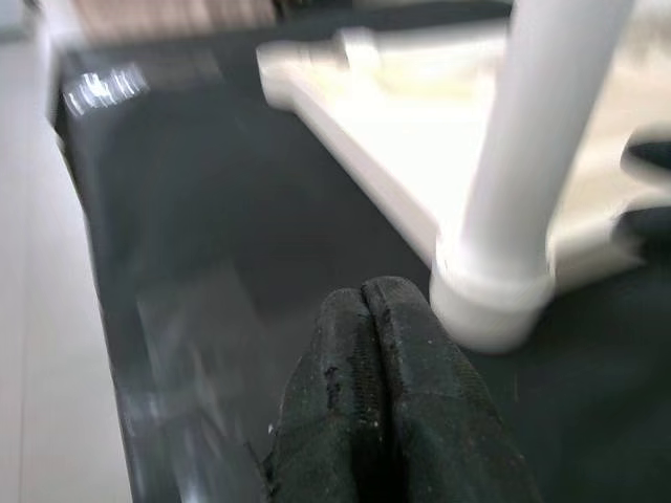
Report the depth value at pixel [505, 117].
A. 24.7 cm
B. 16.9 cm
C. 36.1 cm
B. 16.9 cm
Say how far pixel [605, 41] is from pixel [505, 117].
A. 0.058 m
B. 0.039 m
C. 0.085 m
B. 0.039 m
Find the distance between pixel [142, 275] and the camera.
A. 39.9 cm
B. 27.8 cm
B. 27.8 cm
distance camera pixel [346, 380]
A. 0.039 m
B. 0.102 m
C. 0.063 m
C. 0.063 m
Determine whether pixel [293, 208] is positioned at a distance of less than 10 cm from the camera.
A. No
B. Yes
A. No
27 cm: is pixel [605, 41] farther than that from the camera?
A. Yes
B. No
B. No
